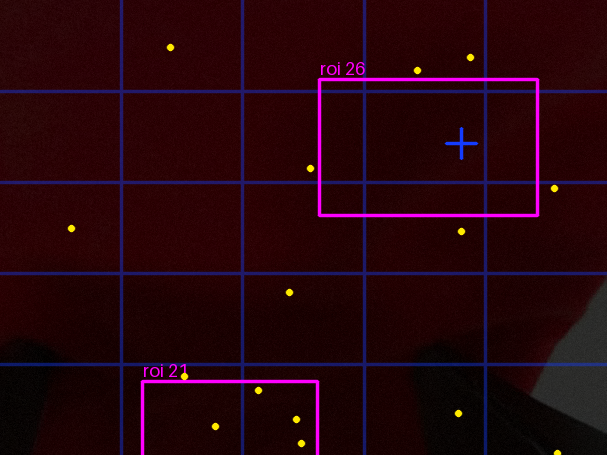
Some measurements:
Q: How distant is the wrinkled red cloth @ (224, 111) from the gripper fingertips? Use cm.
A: 5.4
